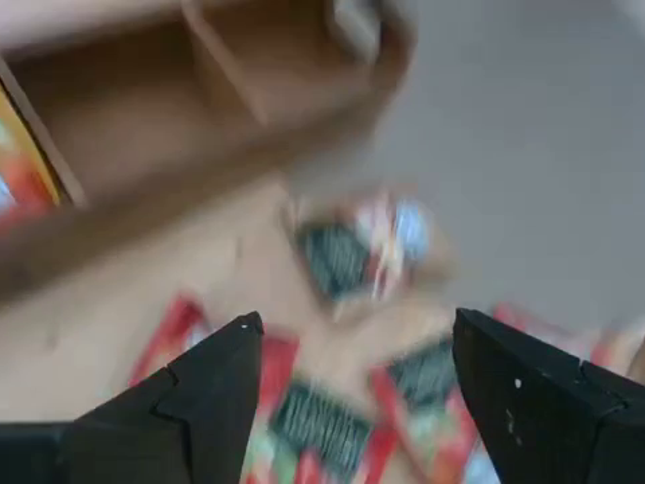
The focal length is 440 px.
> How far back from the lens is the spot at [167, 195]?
It's 17.8 centimeters away.
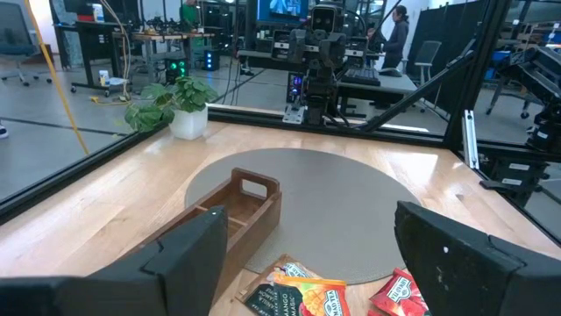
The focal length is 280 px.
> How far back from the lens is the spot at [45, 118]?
It's 290.7 centimeters away.
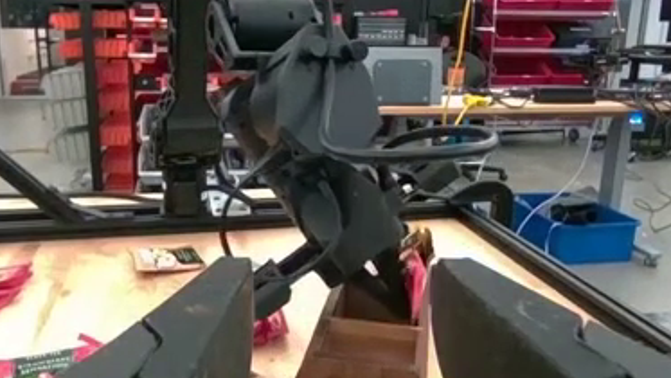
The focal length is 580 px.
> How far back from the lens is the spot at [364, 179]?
It's 37.1 centimeters away.
